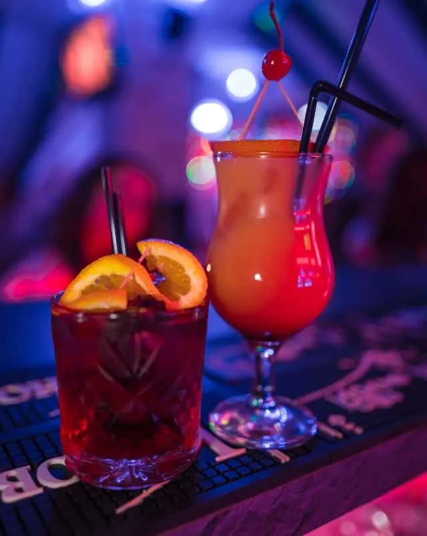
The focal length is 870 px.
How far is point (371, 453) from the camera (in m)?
0.530
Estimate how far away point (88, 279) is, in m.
0.486
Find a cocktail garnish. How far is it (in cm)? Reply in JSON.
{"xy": [109, 284], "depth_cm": 48.7}
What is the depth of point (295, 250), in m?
0.568
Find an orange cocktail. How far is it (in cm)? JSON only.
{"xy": [268, 265], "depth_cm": 56.4}
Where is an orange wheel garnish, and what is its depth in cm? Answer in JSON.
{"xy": [258, 146], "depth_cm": 55.5}
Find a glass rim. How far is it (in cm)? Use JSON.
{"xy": [123, 312], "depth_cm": 46.7}
